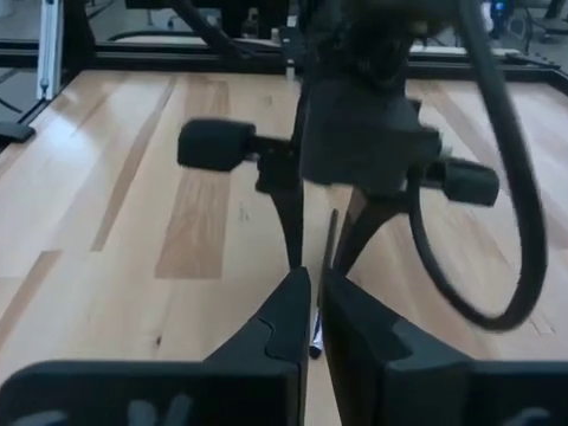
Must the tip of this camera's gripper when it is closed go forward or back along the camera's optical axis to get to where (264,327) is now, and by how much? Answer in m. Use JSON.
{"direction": "back", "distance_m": 0.040}

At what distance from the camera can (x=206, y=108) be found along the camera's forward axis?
47.5 cm

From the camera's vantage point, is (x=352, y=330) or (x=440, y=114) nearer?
(x=352, y=330)

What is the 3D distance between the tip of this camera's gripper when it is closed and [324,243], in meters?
0.194

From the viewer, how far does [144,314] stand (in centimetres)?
24.1

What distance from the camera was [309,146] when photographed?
0.161m

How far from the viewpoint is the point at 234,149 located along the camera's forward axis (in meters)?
0.217

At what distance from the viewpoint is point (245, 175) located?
1.202 feet

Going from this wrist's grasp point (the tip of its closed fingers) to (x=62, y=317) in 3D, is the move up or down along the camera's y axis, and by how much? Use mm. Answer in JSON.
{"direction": "down", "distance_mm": 46}

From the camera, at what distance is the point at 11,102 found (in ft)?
1.521

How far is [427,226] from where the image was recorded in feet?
1.063

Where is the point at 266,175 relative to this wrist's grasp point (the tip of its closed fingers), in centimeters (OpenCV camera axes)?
(-1.9, -4.1, 11.9)

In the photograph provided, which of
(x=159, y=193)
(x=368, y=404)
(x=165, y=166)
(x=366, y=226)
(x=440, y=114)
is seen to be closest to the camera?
(x=368, y=404)

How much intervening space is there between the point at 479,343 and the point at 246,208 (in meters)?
0.197

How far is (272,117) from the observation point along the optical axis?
465mm

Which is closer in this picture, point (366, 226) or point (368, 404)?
point (368, 404)

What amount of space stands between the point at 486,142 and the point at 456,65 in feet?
0.703

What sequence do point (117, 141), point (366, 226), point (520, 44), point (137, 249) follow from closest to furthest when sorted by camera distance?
point (366, 226) < point (137, 249) < point (117, 141) < point (520, 44)

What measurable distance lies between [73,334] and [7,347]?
36 mm

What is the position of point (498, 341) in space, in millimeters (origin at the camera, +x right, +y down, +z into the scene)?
(134, 80, 241)

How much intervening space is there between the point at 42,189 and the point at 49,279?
11.3cm

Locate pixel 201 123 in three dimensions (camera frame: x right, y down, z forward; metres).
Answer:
(-0.047, -0.051, 0.219)

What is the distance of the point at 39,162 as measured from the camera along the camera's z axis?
364 mm

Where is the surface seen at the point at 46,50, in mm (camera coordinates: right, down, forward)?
(-303, -208, 482)

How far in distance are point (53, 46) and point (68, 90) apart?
0.055 metres

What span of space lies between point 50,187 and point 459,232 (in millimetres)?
355

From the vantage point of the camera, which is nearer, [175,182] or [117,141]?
[175,182]
